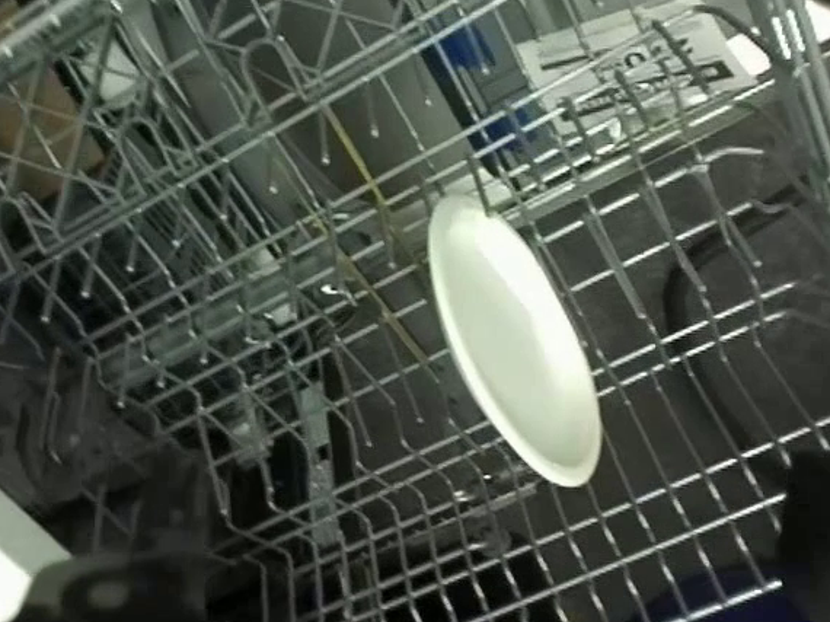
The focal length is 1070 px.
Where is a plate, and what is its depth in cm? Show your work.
Position in the image: (516, 347)
Endpoints: (445, 198), (580, 484)
Size in the image = √((580 - 445)² + (484 - 198)²) = 316 px
Real size ≈ 17.9 cm
Depth = focal length × real size / size in the image = 1070 × 17.9 / 316 = 60.6 cm
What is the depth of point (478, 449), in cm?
78.9
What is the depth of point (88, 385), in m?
0.700
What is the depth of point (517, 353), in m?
0.632
